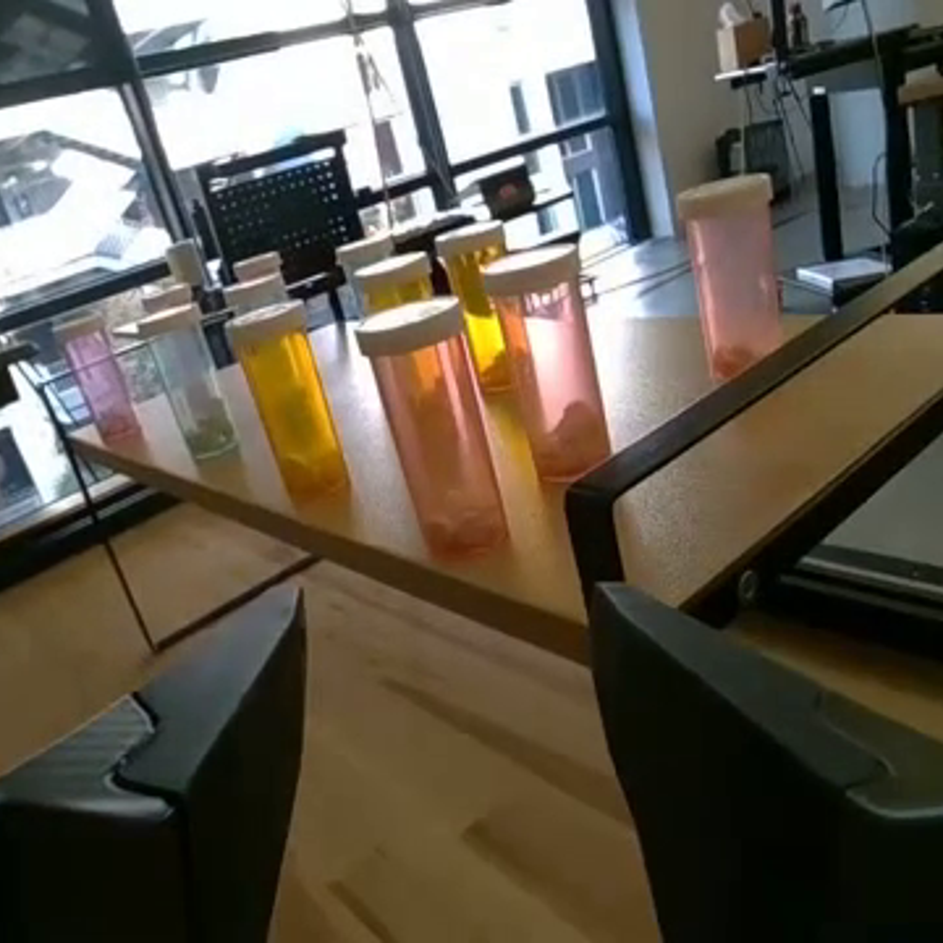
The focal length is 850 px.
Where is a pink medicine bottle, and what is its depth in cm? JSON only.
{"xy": [412, 349], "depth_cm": 19.6}
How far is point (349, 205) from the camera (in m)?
2.531
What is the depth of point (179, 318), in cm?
34.7
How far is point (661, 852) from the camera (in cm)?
8.6
